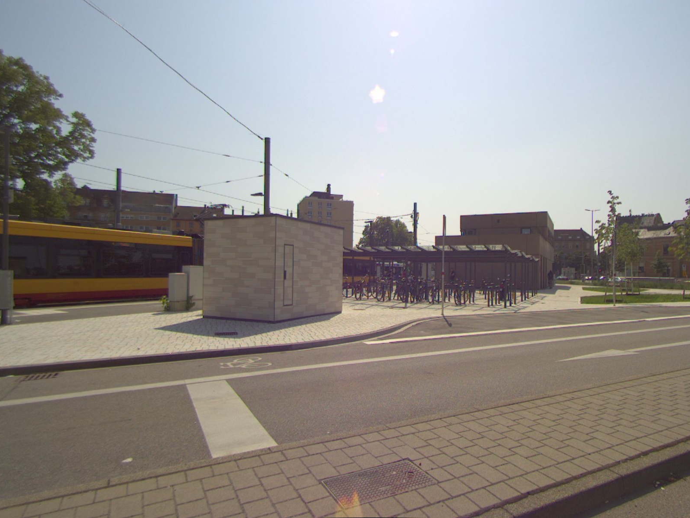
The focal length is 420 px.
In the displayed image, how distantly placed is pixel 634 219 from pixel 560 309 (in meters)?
21.4

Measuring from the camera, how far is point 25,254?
1912cm

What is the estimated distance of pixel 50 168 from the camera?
41735mm

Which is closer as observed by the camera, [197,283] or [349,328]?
[349,328]

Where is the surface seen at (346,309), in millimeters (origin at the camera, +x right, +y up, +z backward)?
(65, -1679, -14669)

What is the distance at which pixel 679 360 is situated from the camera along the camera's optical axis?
19.3 feet

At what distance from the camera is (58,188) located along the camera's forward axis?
4874 centimetres

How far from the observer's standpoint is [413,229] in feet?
117

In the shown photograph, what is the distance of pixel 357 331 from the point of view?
9.36 m

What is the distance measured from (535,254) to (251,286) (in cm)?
2924

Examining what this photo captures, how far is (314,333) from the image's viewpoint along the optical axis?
9.10 meters

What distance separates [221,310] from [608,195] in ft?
71.9

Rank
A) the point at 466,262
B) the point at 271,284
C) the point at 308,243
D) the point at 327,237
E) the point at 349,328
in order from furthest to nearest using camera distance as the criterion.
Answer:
1. the point at 466,262
2. the point at 327,237
3. the point at 308,243
4. the point at 271,284
5. the point at 349,328

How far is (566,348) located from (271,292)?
7.38 metres

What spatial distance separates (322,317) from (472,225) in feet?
123

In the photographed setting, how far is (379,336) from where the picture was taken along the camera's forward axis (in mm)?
9242

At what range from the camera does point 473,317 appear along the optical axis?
12423mm

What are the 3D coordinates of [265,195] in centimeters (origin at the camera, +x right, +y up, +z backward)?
(-350, 273, -1918)

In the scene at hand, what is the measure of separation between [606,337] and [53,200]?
4694cm

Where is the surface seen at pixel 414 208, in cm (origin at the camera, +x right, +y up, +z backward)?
(599, 413, -3616)

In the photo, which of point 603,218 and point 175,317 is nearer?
point 175,317

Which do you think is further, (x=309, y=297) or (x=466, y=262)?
(x=466, y=262)

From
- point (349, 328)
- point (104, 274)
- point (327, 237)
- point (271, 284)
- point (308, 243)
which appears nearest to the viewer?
point (349, 328)
